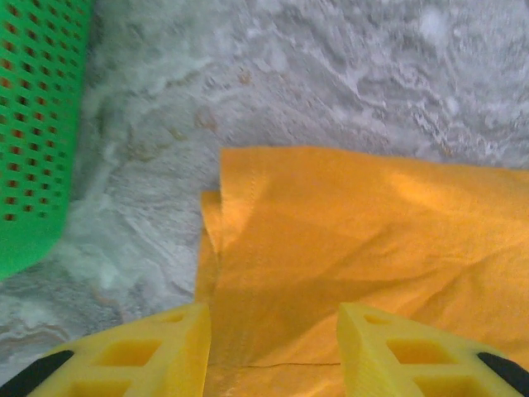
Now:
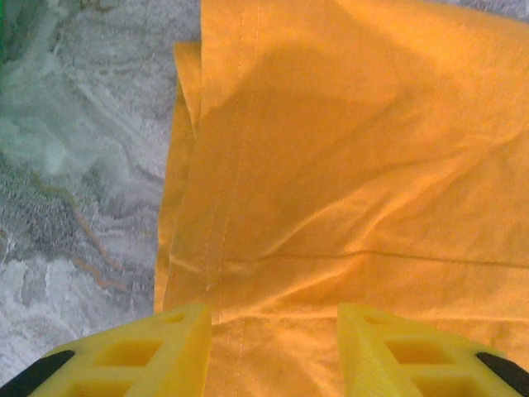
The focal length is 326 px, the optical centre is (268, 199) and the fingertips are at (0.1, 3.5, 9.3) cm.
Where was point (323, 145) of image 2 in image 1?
[322, 269]
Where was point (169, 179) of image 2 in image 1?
[197, 294]
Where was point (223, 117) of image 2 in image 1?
[240, 243]
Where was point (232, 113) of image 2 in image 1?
[247, 240]
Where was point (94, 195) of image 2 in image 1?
[138, 306]
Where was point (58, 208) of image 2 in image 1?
[109, 315]
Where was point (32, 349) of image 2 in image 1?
out of view
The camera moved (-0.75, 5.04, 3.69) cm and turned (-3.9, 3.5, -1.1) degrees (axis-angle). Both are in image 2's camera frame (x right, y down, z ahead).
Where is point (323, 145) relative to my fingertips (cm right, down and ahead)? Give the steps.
In image 1: (322, 269)
Lens distortion: small
Without the rotation = (322, 269) rotated by (3.9, -3.5, 1.1) degrees = (300, 246)
Shift in y = 246 − 145 = 101 px
Pixels from centre = 246 − 199 = 47 px
Depth = (focal length × move down − pixels from centre × move ahead) / shift = (326 × 5.04 − 47 × 3.69) / 101 = (1643.04 − 173.43) / 101 = 1469.61 / 101 = 14.6 cm
Right of the camera = (x − centre x) × depth / focal length = (323 − 268) × 14.6 / 326 = 2.5 cm
Down from the camera = (y − centre y) × depth / focal length = (145 − 199) × 14.6 / 326 = -2.4 cm
Offset = (right, down, depth) − fingertips = (2.5, -2.4, 14.6) − (0.1, 3.5, 9.3) = (2.4, -5.9, 5.3) cm
Between the fingers? no
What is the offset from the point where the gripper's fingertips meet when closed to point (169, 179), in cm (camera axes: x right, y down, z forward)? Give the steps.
In image 1: (197, 294)
Lens distortion: small
Without the rotation = (197, 294) rotated by (3.9, -3.5, 1.1) degrees = (176, 270)
Shift in y = 270 − 179 = 91 px
Pixels from centre = 270 − 199 = 71 px
Depth = (focal length × move down − pixels from centre × move ahead) / shift = (326 × 5.04 − 71 × 3.69) / 91 = (1643.04 − 261.99) / 91 = 1381.05 / 91 = 15.2 cm
Right of the camera = (x − centre x) × depth / focal length = (169 − 268) × 15.2 / 326 = -4.6 cm
Down from the camera = (y − centre y) × depth / focal length = (179 − 199) × 15.2 / 326 = -0.9 cm
Offset = (right, down, depth) − fingertips = (-4.6, -0.9, 15.2) − (0.1, 3.5, 9.3) = (-4.7, -4.4, 5.9) cm
Between the fingers? no
